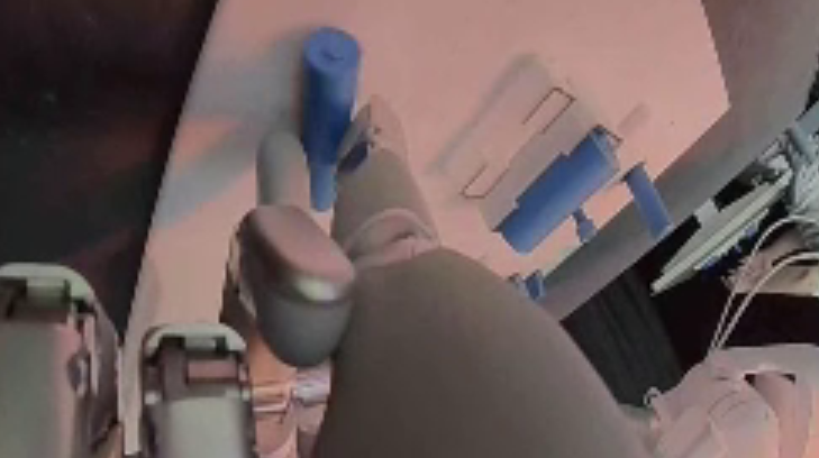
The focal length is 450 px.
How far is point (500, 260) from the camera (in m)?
0.307
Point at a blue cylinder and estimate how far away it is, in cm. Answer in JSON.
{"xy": [571, 180], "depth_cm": 18.3}
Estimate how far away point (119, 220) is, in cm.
13.0
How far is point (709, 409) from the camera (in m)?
0.328
